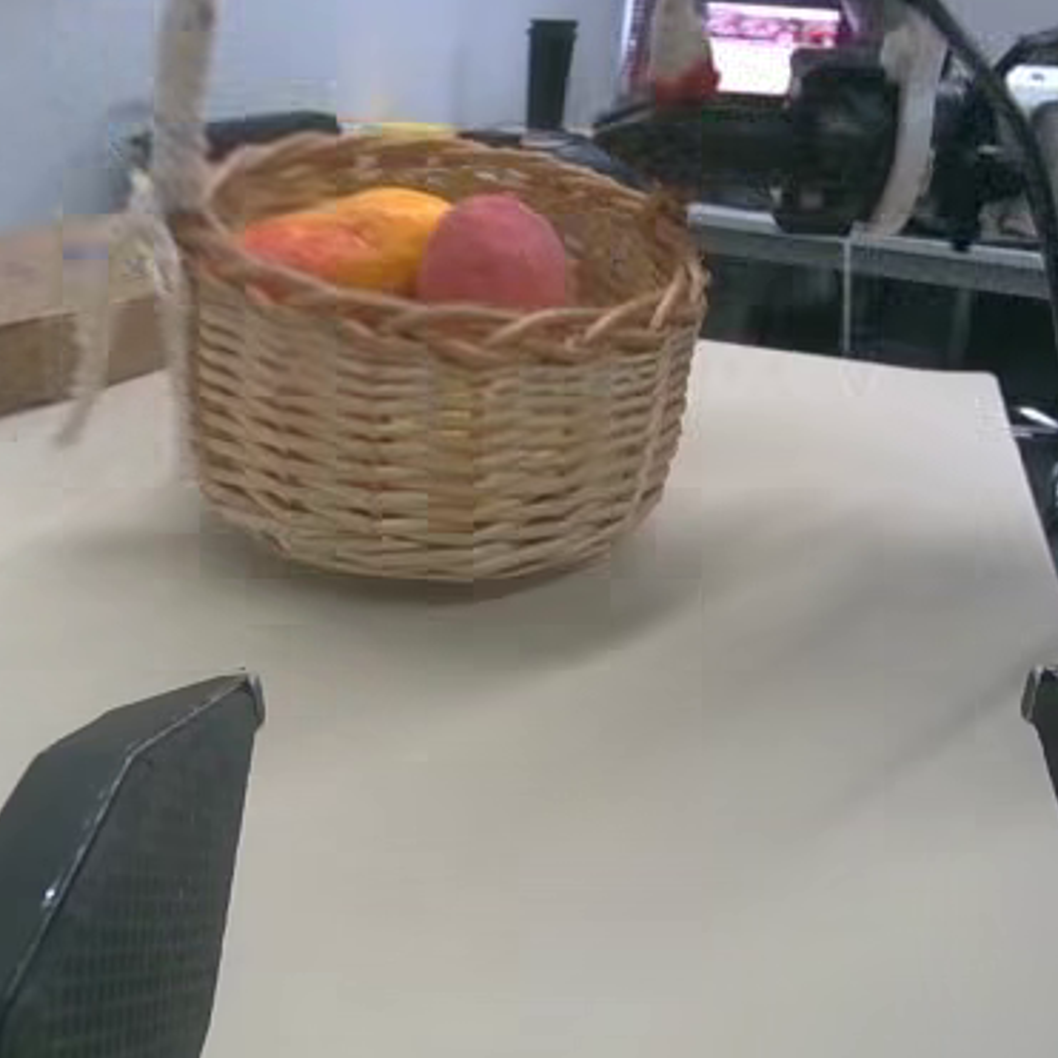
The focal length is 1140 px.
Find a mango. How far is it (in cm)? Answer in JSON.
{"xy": [497, 252], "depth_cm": 39.9}
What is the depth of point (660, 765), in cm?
33.2
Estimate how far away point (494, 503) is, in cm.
37.1
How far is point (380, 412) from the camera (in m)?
0.35
